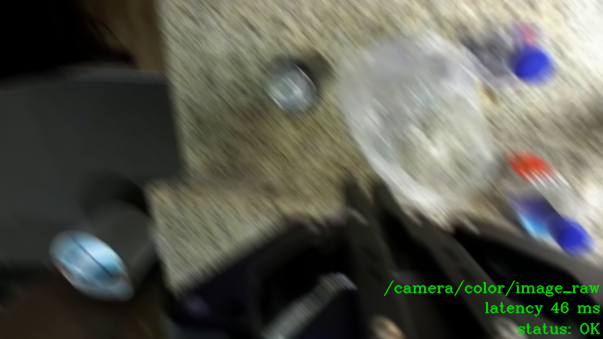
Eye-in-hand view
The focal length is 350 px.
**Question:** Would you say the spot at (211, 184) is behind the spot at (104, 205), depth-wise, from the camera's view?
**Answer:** no

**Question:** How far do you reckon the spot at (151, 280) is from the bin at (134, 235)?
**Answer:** about 1.3 ft

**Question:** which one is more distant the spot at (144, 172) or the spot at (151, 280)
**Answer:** the spot at (151, 280)

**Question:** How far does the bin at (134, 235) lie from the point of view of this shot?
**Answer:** about 5.7 ft

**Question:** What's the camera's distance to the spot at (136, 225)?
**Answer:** about 5.8 ft

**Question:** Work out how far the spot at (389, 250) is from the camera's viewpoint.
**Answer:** about 0.4 ft

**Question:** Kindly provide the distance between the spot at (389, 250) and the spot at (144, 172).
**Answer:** about 5.7 ft

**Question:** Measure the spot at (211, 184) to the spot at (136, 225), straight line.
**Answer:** about 4.6 ft

